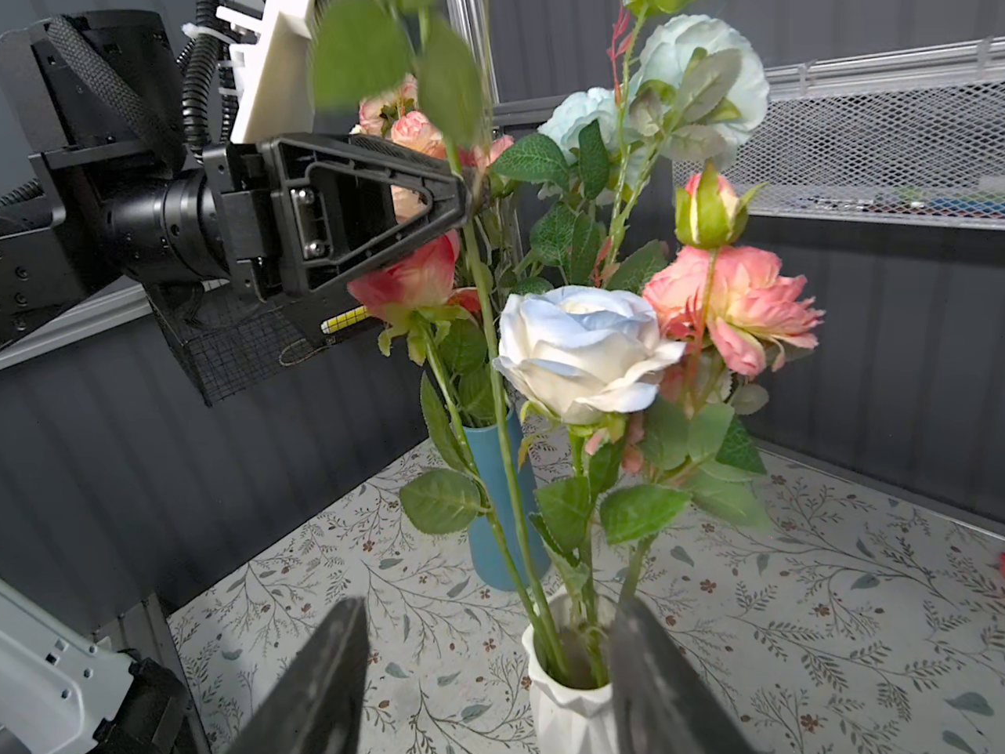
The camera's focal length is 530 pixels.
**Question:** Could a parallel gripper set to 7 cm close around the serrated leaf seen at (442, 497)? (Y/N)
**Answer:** Y

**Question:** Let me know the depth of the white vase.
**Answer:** 29.1 cm

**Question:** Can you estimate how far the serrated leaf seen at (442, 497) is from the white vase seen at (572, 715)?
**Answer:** 13.6 cm

